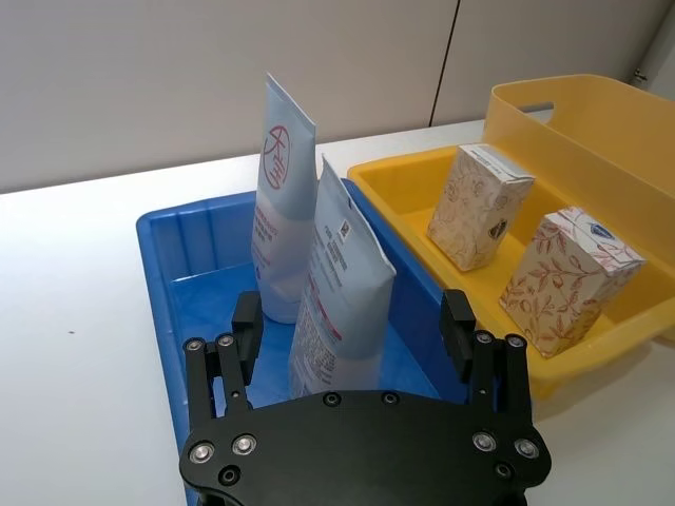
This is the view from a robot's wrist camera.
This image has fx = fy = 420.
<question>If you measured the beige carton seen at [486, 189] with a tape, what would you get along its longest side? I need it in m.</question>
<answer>0.102 m</answer>
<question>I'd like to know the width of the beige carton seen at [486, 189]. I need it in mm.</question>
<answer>67 mm</answer>
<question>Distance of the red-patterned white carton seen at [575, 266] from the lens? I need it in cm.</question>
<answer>27.9 cm</answer>
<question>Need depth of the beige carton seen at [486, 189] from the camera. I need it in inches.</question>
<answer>13.3 in</answer>
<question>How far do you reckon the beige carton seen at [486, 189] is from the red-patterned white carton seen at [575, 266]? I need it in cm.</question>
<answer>9.4 cm</answer>
